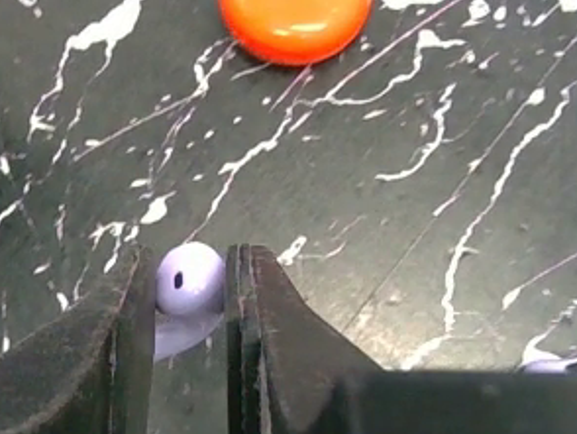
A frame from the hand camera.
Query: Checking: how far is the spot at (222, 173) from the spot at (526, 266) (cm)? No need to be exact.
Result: about 10 cm
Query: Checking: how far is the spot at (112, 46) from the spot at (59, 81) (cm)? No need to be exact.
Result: about 2 cm
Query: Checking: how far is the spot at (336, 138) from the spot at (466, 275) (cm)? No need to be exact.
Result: about 6 cm
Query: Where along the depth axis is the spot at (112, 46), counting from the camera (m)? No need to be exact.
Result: about 0.26 m
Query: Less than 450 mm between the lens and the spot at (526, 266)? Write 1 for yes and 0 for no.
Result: 1
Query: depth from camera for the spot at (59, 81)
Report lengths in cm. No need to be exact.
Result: about 26 cm
